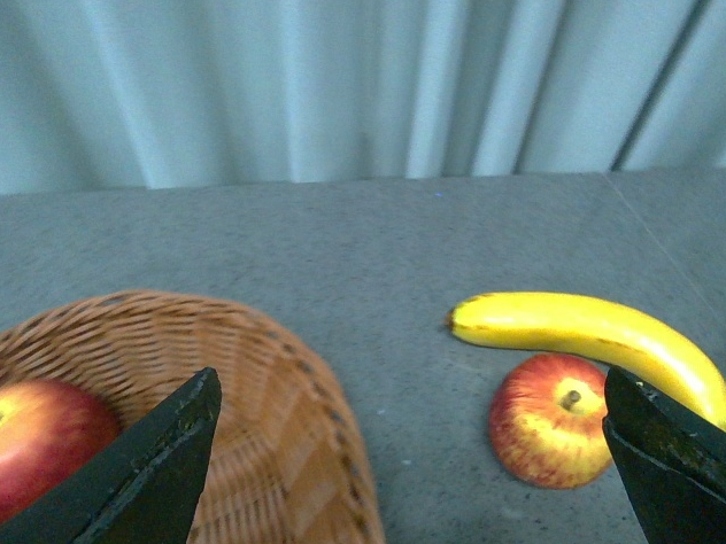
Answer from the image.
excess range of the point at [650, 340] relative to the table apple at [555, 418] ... 68 mm
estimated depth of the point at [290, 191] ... 464 mm
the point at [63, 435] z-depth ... 208 mm
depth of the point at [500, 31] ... 413 mm
